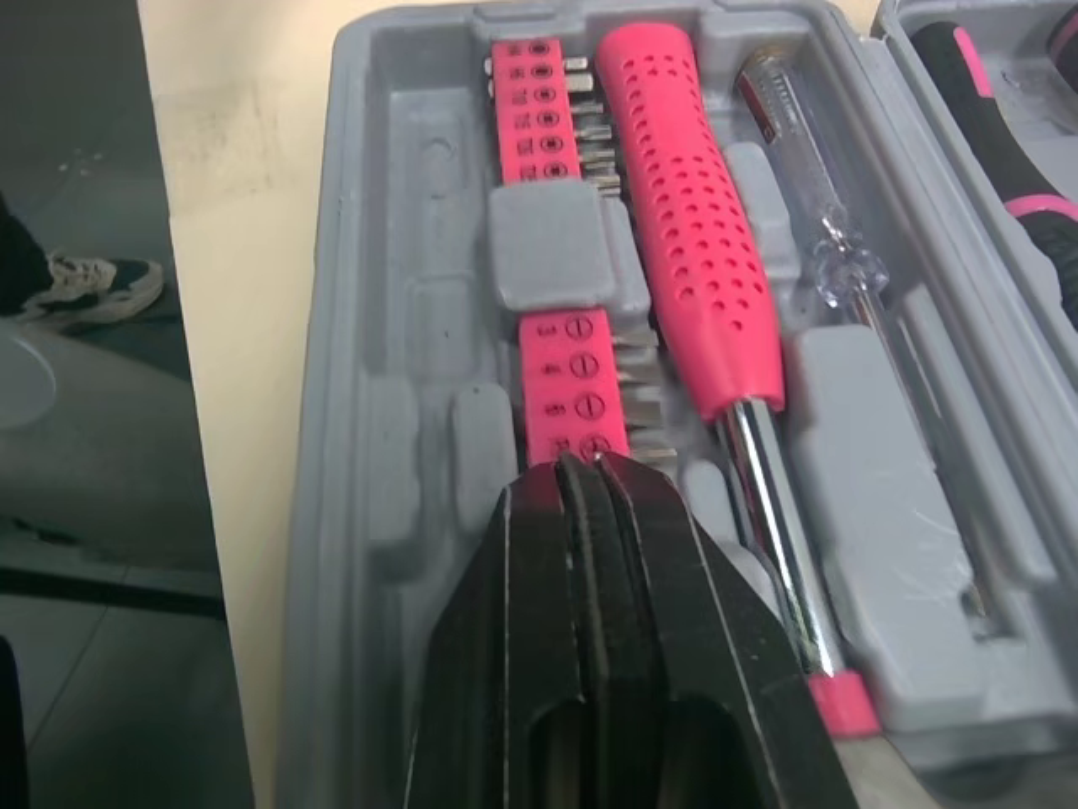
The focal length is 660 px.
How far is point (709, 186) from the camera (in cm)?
12.8
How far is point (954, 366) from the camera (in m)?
0.116
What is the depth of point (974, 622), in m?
0.100
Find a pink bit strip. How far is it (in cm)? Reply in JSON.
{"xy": [548, 117], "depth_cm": 14.2}
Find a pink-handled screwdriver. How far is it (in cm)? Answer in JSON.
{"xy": [691, 219], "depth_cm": 12.4}
